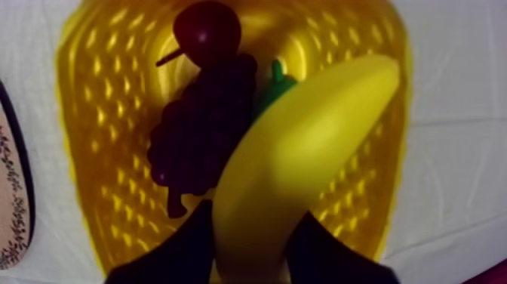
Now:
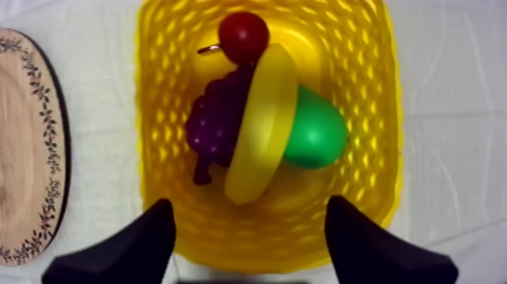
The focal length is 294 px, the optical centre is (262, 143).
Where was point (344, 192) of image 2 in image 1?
[322, 215]
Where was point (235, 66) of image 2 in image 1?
[200, 69]
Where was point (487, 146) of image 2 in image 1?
[483, 153]
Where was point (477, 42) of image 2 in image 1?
[493, 39]
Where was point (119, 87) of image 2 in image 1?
hidden
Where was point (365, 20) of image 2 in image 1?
[374, 37]
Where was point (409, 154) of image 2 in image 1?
hidden
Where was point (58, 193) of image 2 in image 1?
[24, 209]
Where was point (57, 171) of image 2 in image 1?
[19, 187]
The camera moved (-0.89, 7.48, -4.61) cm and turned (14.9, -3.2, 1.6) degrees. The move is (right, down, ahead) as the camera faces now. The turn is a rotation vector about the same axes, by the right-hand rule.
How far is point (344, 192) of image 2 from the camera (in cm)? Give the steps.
Match in image 1: (322, 215)
Lens distortion: small
Corrected for the turn = (322, 215) rotated by (-14.9, 3.2, -1.6) degrees = (350, 303)
Parallax in y = 303 - 192 = 111 px
Pixels from centre = 303 - 143 = 160 px
Depth = (focal length × move down - pixels from centre × move ahead) / parallax = (294 × 7.48 - 160 × (-4.61)) / 111 = (2199.12 - (-737.6)) / 111 = 2936.72 / 111 = 26.5 cm
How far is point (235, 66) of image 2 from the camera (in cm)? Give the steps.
Match in image 1: (200, 69)
Lens distortion: small
Corrected for the turn = (200, 69) rotated by (-14.9, 3.2, -1.6) degrees = (218, 149)
Parallax in y = 149 - 66 = 83 px
Pixels from centre = 149 - 143 = 6 px
Depth = (focal length × move down - pixels from centre × move ahead) / parallax = (294 × 7.48 - 6 × (-4.61)) / 83 = (2199.12 - (-27.66)) / 83 = 2226.78 / 83 = 26.8 cm
